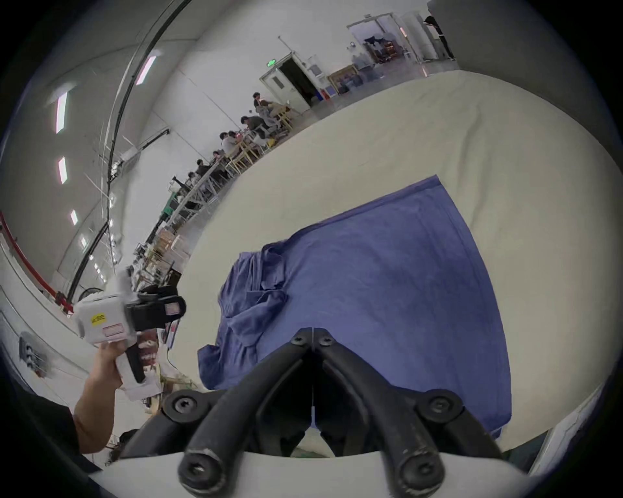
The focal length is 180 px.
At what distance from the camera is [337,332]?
255mm

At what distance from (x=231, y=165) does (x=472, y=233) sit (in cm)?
609.3

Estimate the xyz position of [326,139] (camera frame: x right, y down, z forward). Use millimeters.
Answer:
(69, -502, 745)

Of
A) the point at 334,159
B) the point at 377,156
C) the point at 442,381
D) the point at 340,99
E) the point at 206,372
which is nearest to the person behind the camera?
the point at 442,381

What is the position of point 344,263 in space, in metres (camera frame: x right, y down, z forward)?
(0.058, 0.025, 0.319)

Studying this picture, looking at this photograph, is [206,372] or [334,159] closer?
[206,372]

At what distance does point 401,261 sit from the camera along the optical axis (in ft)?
0.840

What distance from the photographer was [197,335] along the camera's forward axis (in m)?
0.489

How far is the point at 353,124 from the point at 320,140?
177mm

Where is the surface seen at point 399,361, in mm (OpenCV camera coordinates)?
(108, 138, 182)

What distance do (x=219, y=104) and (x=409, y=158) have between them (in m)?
8.202

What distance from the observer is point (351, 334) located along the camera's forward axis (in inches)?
9.52

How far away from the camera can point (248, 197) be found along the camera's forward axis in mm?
906

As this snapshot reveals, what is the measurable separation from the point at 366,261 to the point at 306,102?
7.406 metres

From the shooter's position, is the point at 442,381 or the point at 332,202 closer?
the point at 442,381

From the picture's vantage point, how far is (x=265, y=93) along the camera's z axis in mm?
4979

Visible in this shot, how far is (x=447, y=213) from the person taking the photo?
24.3 centimetres

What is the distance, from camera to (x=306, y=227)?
1.430ft

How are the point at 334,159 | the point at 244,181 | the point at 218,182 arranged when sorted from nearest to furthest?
the point at 334,159, the point at 244,181, the point at 218,182

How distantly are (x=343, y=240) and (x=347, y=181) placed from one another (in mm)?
193

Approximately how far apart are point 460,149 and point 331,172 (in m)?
0.367

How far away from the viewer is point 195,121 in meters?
5.596

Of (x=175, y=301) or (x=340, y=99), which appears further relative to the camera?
(x=340, y=99)
